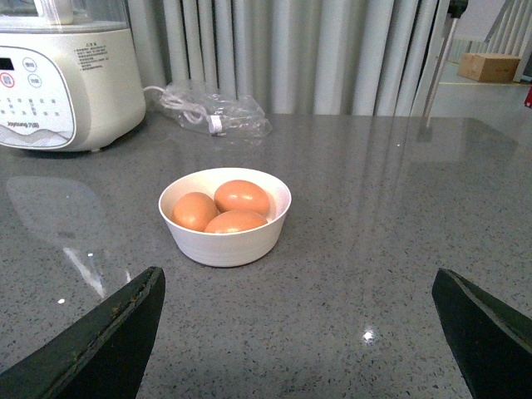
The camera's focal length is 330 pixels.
Would the gripper still be short of the smooth orange-brown egg at (235,194) after advancing 0.27 meters in the direction it points? Return a boolean. False
Is my end effector aligned on the smooth orange-brown egg at (235,194) inside 0.04 meters? Return a boolean. False
how far is the hand from the round white bowl at (229,249) at the finger tips
I need it in metres. Around 0.168 meters, I'd say.
